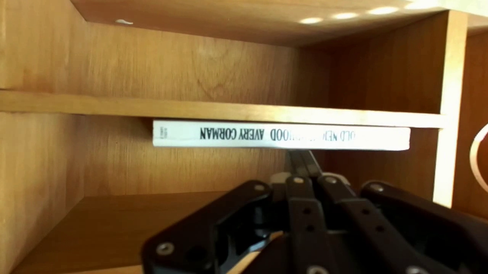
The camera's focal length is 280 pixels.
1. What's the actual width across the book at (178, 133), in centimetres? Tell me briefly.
The book at (178, 133) is roughly 1.6 cm across.
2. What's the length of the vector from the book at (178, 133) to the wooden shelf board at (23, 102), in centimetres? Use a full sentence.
The distance separating the book at (178, 133) and the wooden shelf board at (23, 102) is roughly 7.1 cm.
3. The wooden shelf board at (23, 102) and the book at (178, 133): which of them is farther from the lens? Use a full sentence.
Given the wooden shelf board at (23, 102) and the book at (178, 133), the farther one from the lens is the book.
